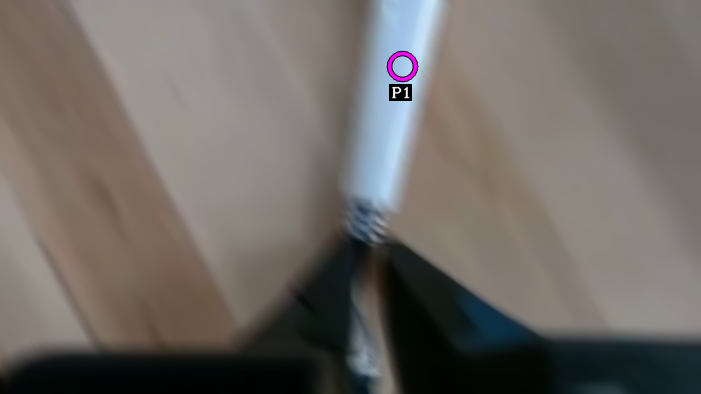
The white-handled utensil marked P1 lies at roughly 88 mm from the camera.
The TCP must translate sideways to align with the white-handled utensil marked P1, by 5 mm right.
